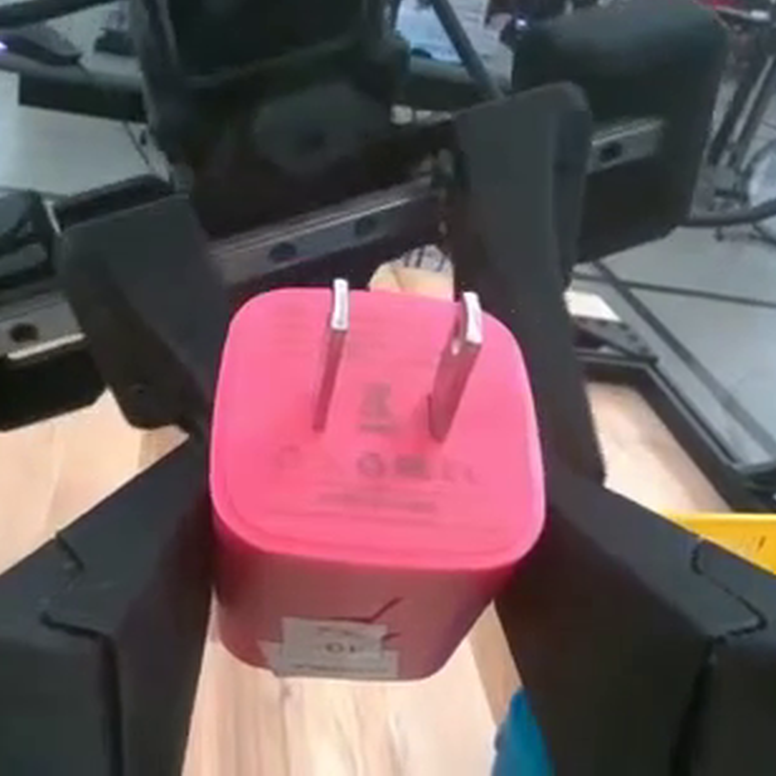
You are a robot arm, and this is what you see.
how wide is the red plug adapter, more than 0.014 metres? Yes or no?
Yes

